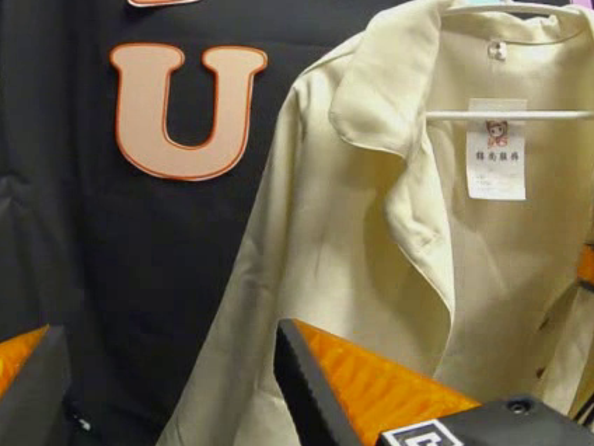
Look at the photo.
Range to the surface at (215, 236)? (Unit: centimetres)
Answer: 87.5
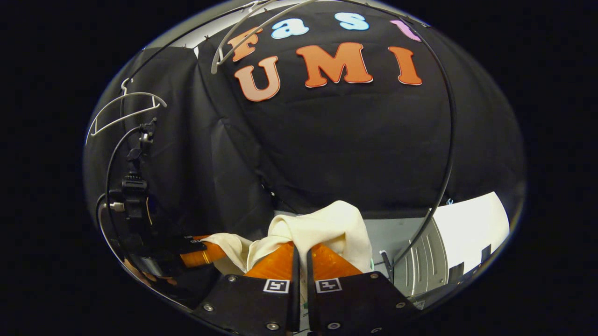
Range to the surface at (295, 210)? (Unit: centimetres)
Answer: 110.6
